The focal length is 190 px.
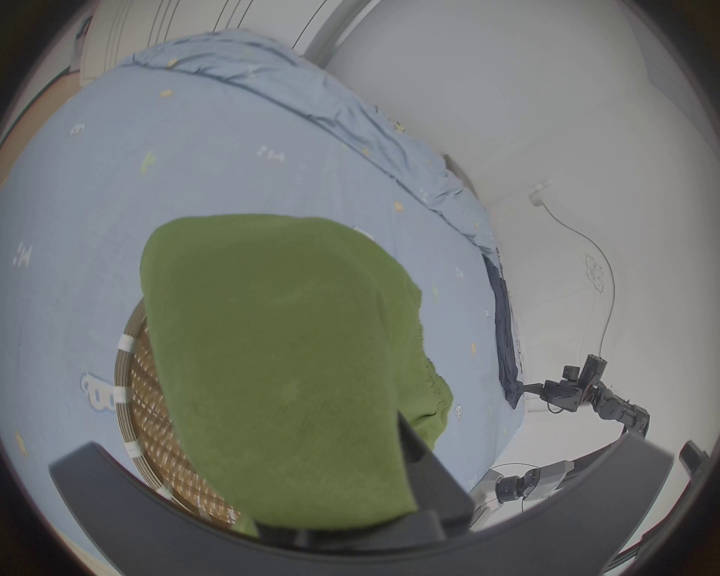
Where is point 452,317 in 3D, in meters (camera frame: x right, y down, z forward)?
(0.244, 0.077, 0.479)

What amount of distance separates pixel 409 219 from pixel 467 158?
1503mm

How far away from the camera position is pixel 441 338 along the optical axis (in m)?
0.417

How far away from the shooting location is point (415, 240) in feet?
1.580

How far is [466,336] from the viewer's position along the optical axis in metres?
0.502

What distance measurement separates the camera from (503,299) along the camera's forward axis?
896 mm

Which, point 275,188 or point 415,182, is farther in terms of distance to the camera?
point 415,182

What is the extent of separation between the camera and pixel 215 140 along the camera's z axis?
22.5cm

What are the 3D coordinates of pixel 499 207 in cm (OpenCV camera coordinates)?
(105.4, -60.7, 120.6)

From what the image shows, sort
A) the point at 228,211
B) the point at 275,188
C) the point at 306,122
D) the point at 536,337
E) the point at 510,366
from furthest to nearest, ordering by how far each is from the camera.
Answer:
the point at 536,337, the point at 510,366, the point at 306,122, the point at 275,188, the point at 228,211

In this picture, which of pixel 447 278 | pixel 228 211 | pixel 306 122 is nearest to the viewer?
pixel 228 211

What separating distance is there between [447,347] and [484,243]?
0.694 metres

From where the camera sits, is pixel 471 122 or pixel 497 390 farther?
pixel 471 122

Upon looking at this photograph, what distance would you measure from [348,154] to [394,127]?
0.441 metres

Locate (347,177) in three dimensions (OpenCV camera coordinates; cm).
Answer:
(-2.6, -24.5, 39.5)

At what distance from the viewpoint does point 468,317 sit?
1.796 ft

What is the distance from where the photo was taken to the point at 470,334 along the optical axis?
0.523m

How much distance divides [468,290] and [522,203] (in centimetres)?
109.3

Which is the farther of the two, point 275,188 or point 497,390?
point 497,390

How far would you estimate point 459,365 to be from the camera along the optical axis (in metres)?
0.437

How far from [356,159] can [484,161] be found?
1644mm

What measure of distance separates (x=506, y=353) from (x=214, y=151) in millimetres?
1108

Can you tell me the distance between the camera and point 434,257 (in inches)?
20.36
